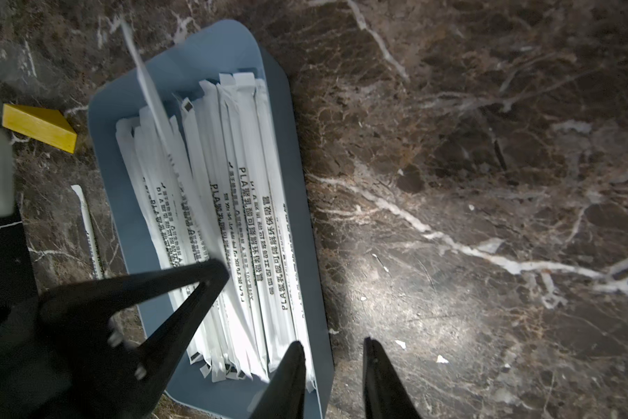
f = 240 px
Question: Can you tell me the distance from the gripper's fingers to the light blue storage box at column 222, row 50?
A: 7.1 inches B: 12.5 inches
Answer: A

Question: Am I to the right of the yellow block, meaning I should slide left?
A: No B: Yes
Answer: B

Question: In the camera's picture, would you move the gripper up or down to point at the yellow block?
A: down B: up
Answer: B

